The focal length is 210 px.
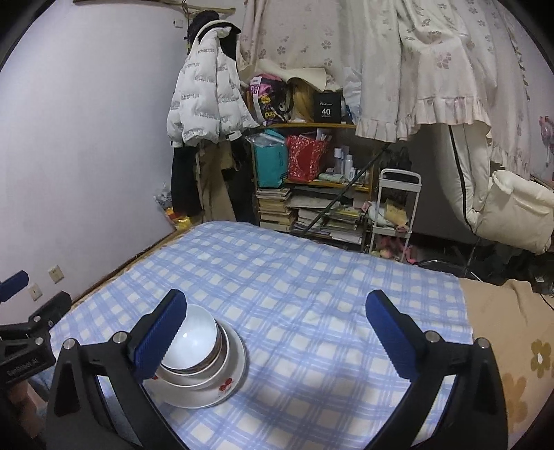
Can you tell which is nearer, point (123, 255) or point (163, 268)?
point (163, 268)

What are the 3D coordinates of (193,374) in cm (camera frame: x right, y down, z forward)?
(-11.2, 19.5, 22.4)

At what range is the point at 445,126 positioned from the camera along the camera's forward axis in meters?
0.495

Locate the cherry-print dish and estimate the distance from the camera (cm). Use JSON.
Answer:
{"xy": [222, 388], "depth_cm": 25.2}

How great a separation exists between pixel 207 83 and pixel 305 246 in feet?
3.007

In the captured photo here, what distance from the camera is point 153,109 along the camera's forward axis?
1.082 m

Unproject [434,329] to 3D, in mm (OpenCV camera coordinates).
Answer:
(298, 188, 289)

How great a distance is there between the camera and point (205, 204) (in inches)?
51.85

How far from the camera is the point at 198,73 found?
0.800 meters

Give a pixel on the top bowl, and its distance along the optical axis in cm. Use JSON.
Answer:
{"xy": [194, 336], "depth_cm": 25.7}

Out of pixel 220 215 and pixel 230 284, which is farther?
pixel 220 215

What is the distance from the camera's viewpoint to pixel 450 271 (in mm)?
913

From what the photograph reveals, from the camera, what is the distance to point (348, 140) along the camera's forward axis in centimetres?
116.3

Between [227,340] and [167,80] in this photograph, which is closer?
[227,340]

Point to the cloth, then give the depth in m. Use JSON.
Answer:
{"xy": [312, 294], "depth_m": 0.435}

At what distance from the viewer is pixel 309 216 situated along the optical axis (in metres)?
1.247

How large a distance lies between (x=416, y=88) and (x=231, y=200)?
3.887ft

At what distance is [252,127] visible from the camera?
1075 millimetres

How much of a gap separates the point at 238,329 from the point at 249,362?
76mm

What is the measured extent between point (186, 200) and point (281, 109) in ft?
2.556
